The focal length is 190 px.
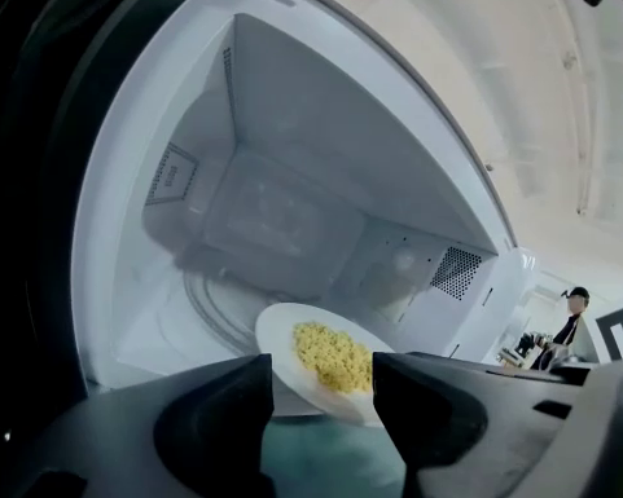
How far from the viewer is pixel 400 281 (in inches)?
10.66

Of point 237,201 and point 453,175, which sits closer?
point 453,175

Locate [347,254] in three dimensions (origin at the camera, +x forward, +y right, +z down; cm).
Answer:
(41.1, 7.7, 1.1)

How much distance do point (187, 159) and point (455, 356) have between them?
0.391 m

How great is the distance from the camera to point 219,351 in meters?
0.124

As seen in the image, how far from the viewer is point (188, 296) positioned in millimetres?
155

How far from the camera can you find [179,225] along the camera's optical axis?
0.745 ft

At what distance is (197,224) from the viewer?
0.941ft

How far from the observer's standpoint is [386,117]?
88 mm

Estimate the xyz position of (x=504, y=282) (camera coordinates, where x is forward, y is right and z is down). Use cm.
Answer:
(17.3, 23.4, 3.8)

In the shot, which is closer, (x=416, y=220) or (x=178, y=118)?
(x=178, y=118)

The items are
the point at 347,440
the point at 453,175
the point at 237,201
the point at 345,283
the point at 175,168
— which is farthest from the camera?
the point at 345,283

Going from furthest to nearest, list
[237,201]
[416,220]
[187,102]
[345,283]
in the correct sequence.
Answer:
[345,283] > [237,201] > [416,220] > [187,102]

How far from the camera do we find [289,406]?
124 mm

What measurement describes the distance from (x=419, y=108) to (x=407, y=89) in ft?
0.039

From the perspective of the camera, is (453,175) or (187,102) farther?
(453,175)

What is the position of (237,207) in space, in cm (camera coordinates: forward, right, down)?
(33.3, -13.0, -7.3)

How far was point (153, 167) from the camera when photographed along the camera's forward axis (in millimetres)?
73

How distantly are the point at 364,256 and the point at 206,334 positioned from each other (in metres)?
0.303

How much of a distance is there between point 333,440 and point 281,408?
0.066m

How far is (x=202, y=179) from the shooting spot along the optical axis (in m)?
0.255

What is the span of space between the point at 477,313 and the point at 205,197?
0.406m

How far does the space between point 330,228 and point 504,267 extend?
0.298 metres
